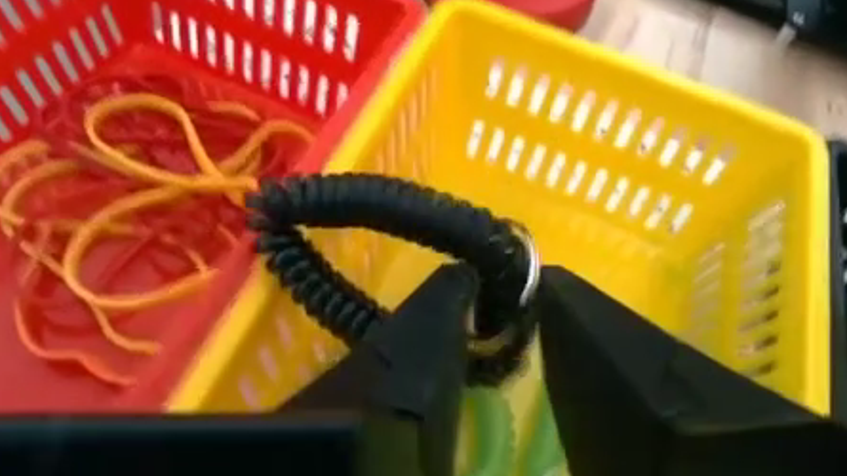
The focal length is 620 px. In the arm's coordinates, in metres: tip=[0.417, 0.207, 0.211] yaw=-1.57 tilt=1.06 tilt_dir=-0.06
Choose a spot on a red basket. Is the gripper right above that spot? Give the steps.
Red basket: pixel (6, 69)
Going straight down, the gripper lands at: (505, 298)
Gap right in the image ~ -0.135 m
Gap up in the image ~ 0.083 m
Image right, in the arm's axes = (cos(yaw), sin(yaw)) = (cos(-1.57), sin(-1.57)) = (0.001, -1.000)
Image up, in the arm's axes = (-sin(yaw), cos(yaw)) = (1.000, 0.001)
Move = gap right * image right + gap up * image up = -0.135 * (0.001, -1.000) + 0.083 * (1.000, 0.001) = (0.083, 0.135) m
New position = tip + move = (0.417, 0.207) + (0.083, 0.135) = (0.500, 0.342) m
Length of the move = sqrt(0.083**2 + 0.135**2) = 0.158 m
Lined up (within 0.02 m)? 0.158 >= 0.02, so no
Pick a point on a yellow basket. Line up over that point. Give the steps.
Yellow basket: pixel (634, 185)
Going straight down, the gripper lands at: (505, 298)
Gap right in the image ~ 0.054 m
Gap up in the image ~ 0.072 m
Image right, in the arm's axes = (cos(yaw), sin(yaw)) = (cos(-1.57), sin(-1.57)) = (0.001, -1.000)
Image up, in the arm's axes = (-sin(yaw), cos(yaw)) = (1.000, 0.001)
Move = gap right * image right + gap up * image up = 0.054 * (0.001, -1.000) + 0.072 * (1.000, 0.001) = (0.072, -0.054) m
New position = tip + move = (0.417, 0.207) + (0.072, -0.054) = (0.489, 0.153) m
Length of the move = sqrt(0.072**2 + (-0.054)**2) = 0.090 m
Already lined up (within 0.02 m)? 0.090 >= 0.02, so no
